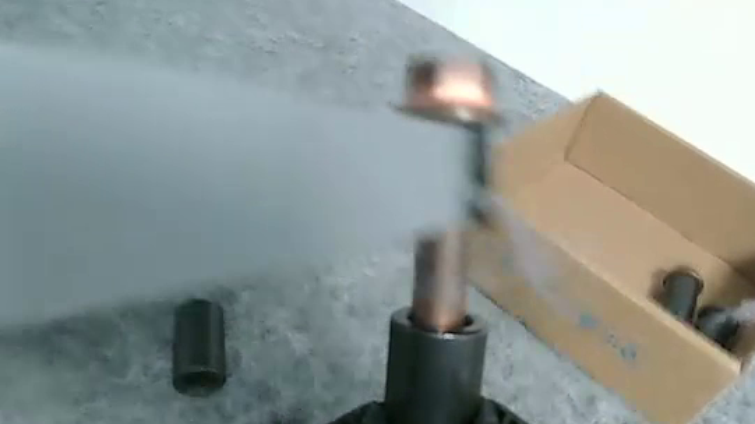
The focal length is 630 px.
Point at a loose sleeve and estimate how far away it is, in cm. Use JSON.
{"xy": [198, 346], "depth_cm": 22.8}
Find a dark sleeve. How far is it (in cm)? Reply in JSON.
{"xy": [433, 389], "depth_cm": 10.7}
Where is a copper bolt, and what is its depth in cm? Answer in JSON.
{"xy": [441, 279], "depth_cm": 10.5}
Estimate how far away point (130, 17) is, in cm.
39.6
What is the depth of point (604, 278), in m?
0.257
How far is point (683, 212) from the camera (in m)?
0.379
